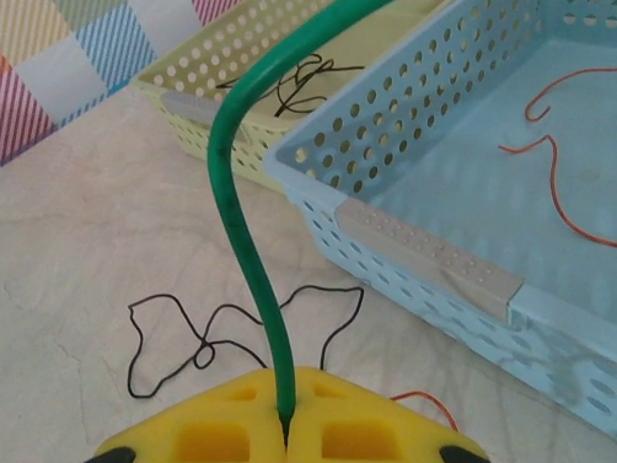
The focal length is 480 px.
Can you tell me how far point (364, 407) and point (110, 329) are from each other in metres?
0.280

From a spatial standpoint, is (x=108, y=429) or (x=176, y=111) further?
(x=176, y=111)

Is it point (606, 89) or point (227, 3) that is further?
point (227, 3)

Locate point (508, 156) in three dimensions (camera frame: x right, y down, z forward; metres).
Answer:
(0.128, -0.048, 0.315)

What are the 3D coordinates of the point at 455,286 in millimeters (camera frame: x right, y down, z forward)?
(51, 19, 172)

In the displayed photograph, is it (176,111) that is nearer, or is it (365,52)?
(176,111)

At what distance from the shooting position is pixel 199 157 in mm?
421

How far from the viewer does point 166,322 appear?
11.99 inches

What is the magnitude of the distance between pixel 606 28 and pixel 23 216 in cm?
51.8

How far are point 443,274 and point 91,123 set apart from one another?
0.512 m

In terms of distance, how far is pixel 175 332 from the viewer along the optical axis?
29.7cm

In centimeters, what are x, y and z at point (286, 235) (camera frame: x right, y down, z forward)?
(-1.5, 0.2, 32.8)

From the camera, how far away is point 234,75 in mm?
458

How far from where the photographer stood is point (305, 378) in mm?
86

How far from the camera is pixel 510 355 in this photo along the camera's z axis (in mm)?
206

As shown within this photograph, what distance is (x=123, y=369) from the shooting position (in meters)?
0.289

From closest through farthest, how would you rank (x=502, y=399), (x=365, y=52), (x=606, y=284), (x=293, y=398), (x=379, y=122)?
(x=293, y=398), (x=502, y=399), (x=606, y=284), (x=379, y=122), (x=365, y=52)

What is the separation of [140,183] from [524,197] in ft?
1.027

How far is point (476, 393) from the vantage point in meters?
0.223

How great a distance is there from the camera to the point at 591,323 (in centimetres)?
14.4

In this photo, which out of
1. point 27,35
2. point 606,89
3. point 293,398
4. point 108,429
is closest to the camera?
point 293,398

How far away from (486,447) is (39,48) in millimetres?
641
